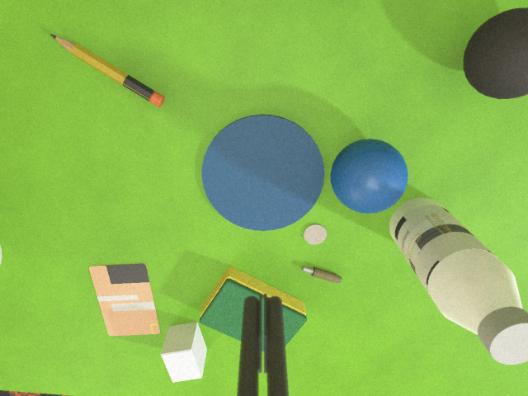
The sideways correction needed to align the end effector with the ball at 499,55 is 14.6 cm to the right.
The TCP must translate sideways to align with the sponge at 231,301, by 2.9 cm to the left.
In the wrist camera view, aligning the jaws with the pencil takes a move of 11.0 cm to the left and 6.2 cm up.
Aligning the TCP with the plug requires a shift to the right.
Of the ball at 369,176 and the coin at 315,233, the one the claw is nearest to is the ball.
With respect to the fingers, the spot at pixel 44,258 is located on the left.
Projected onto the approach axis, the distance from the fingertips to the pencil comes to 18.5 cm.
